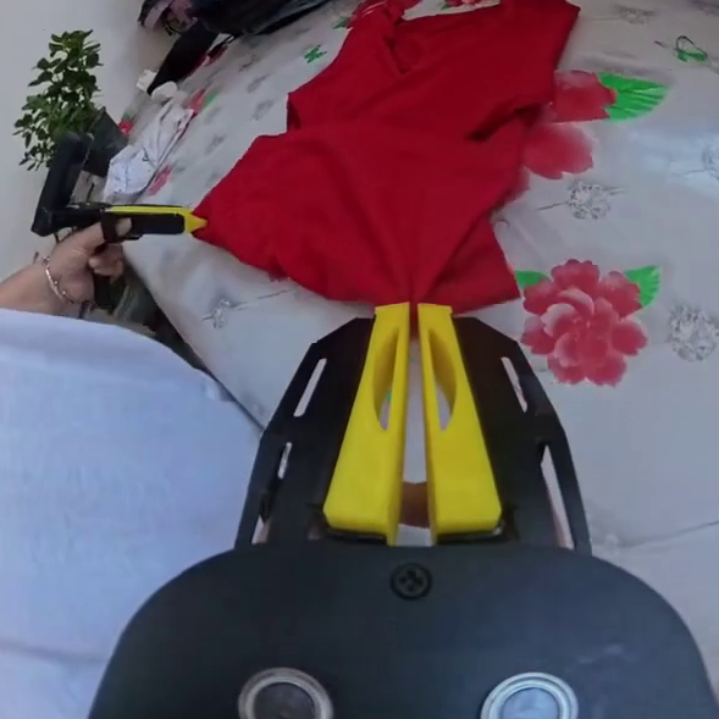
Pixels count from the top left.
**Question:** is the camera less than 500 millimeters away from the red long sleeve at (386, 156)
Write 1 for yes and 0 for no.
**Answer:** 1

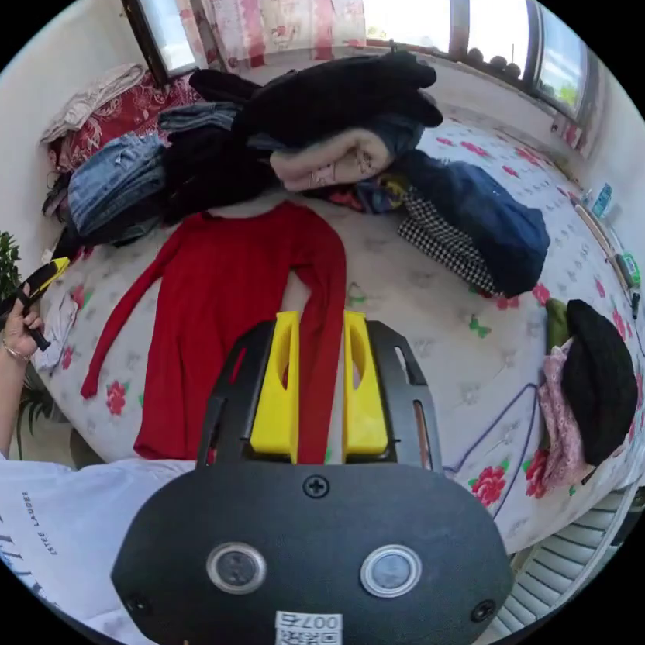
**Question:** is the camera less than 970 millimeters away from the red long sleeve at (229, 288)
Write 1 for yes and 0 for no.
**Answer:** 1

